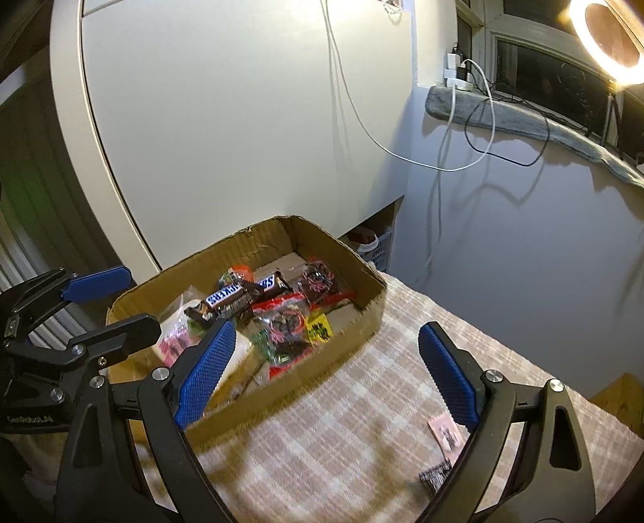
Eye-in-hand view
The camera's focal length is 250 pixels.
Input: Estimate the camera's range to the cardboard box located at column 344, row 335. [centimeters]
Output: 18.7cm
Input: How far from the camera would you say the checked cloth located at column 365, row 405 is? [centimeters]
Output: 19.1cm
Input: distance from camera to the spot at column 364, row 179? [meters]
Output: 0.528m
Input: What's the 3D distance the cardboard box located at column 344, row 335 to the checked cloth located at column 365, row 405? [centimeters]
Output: 7.1cm
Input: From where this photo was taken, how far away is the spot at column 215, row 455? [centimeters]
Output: 15.5cm
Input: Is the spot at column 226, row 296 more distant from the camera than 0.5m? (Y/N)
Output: N
